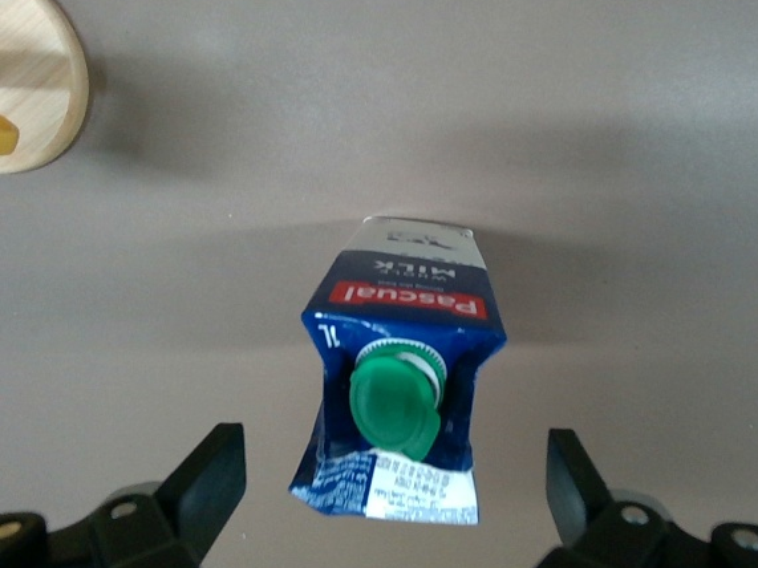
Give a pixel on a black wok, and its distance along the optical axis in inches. No black wok visible.
In this image, is the disc located at 35,72 less than 6.5 in from the tips of the fingers? Return a boolean. False
